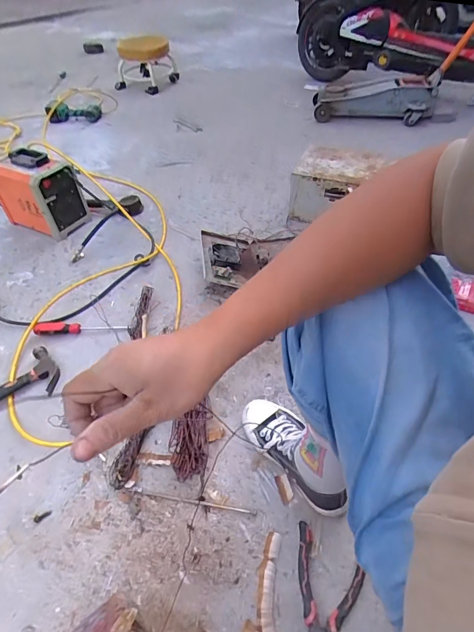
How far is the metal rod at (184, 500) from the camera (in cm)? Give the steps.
Edges: (130, 489), (256, 514)
Real size ≈ 23.0 cm
Apparent size = √((256 - 130)² + (514 - 489)²) = 128 px
Focal length ≈ 380 px
Depth = focal length · real size / apparent size = 380 · 23.0 / 128 = 68.3 cm
